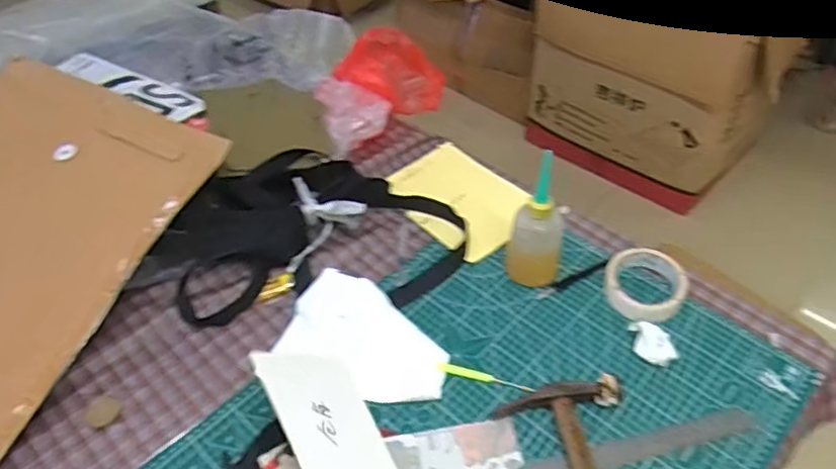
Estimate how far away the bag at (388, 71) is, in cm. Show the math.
Endpoints: (352, 47), (441, 100)
Actual size ≈ 16.5 cm
Size in the image = √((441 - 352)² + (100 - 47)²) = 104 px
Focal length ≈ 640 px
Depth = focal length · actual size / size in the image = 640 · 16.5 / 104 = 101.5 cm
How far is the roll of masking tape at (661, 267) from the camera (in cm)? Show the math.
Endpoints: (603, 286), (689, 286)
Actual size ≈ 10.3 cm
Size in the image = 689 - 603 = 86 px
Depth = focal length · actual size / size in the image = 640 · 10.3 / 86 = 76.7 cm
